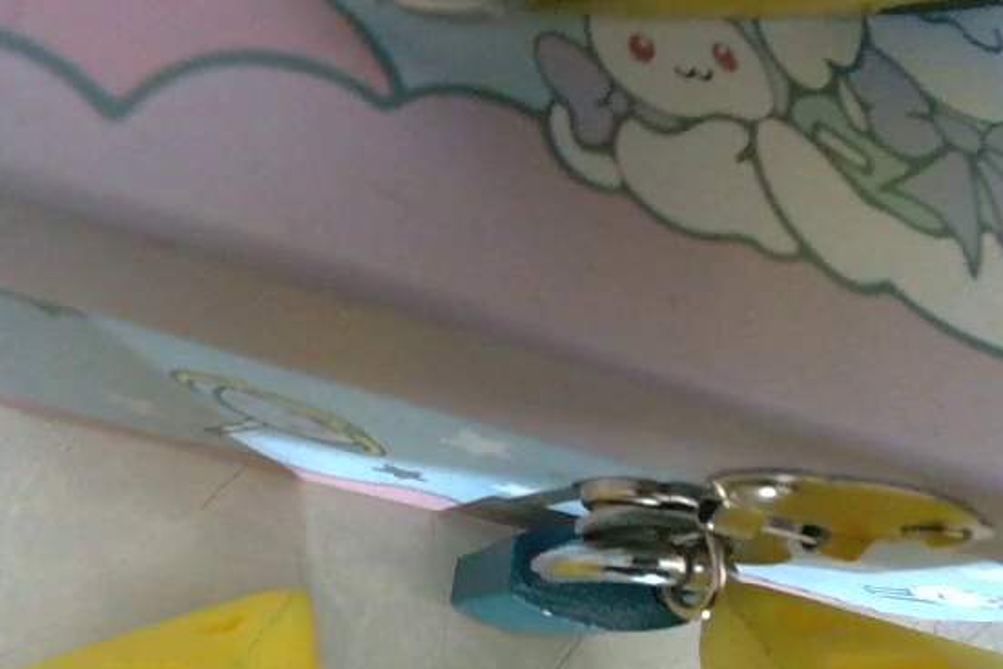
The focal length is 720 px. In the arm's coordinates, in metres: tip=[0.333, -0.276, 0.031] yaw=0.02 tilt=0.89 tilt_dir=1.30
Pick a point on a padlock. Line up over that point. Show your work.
Padlock: at (557, 591)
Going straight down, the gripper lands at: (506, 623)
Error right in the image ≈ 0.001 m
Error up in the image ≈ 0.003 m
Image right, in the arm's axes = (cos(yaw), sin(yaw)) = (cos(0.02), sin(0.02)) = (1.000, 0.020)
Image up, in the arm's axes = (-sin(yaw), cos(yaw)) = (-0.020, 1.000)
Move = error right * image right + error up * image up = 0.001 * (1.000, 0.020) + 0.003 * (-0.020, 1.000) = (0.001, 0.003) m
New position = tip + move = (0.333, -0.276) + (0.001, 0.003) = (0.334, -0.273) m
Length of the move = sqrt(0.001^2 + 0.003^2) = 0.003 m
Lined up before the move (within 0.02 m)? 0.003 < 0.02, so yes
